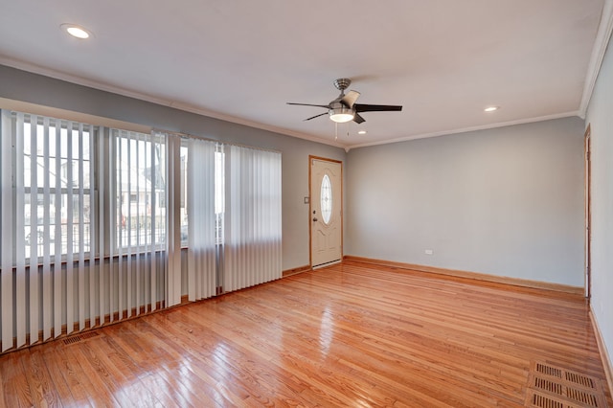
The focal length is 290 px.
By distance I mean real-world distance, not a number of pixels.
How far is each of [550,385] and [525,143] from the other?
3.82 metres

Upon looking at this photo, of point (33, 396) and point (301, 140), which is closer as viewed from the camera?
point (33, 396)

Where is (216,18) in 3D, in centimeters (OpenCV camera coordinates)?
(-64, -133, 206)

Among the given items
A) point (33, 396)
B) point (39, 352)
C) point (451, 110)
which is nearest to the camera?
point (33, 396)

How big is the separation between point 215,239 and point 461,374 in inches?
130

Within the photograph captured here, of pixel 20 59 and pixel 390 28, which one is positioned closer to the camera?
pixel 390 28

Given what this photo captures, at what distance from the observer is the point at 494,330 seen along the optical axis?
3.06m

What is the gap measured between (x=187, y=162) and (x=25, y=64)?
1.76 metres

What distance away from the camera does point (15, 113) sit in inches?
105

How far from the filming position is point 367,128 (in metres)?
5.15

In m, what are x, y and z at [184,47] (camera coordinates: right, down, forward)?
(-1.04, -1.34, 2.45)

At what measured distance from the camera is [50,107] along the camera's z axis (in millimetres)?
2859

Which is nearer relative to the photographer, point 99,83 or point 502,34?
point 502,34

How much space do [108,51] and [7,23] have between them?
0.62 meters

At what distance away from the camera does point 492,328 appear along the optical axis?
3.13 m

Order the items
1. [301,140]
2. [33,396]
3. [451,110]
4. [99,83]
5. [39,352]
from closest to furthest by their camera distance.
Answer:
1. [33,396]
2. [39,352]
3. [99,83]
4. [451,110]
5. [301,140]

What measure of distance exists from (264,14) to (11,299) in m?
3.33

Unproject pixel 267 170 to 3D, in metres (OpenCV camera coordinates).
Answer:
(-0.67, -0.57, 4.93)

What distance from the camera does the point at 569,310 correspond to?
3602mm

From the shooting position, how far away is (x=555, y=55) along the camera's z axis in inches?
101

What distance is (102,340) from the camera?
2.88 m

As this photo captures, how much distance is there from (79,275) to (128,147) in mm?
1488

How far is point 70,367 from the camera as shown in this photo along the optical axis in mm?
2418
